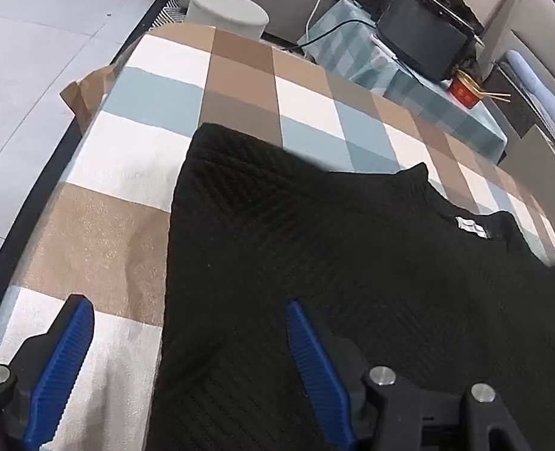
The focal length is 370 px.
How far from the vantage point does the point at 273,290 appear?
20.2 cm

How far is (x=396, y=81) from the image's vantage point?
3.365 feet

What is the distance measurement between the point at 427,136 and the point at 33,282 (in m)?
0.50

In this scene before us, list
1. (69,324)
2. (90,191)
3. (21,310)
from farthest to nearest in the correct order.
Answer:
(90,191)
(21,310)
(69,324)

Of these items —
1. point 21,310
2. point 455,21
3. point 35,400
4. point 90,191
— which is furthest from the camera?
point 455,21

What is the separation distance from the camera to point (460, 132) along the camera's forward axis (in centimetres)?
118.1

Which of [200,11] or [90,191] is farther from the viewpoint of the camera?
[200,11]

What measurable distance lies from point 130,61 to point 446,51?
1.06m

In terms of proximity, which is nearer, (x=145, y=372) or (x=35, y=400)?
(x=35, y=400)

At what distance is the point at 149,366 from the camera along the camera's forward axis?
0.533ft

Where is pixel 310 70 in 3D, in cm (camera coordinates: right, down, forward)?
(4.8, -18.9, 43.4)

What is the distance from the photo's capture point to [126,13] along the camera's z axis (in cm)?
135.7

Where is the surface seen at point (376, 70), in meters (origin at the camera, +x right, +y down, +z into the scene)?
(0.321, -0.456, 1.035)

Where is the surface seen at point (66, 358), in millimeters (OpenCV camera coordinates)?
(-52, 35, 80)

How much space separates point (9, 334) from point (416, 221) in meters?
0.31

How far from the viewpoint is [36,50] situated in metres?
0.98

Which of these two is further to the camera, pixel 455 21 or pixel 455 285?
pixel 455 21

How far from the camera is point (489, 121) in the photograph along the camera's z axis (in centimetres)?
125.2

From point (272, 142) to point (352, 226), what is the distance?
0.10m

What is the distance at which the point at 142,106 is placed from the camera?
26.2cm

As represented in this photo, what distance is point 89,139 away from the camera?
8.69 inches

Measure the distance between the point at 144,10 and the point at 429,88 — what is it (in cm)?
128.5

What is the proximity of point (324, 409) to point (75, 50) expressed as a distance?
54.68 inches
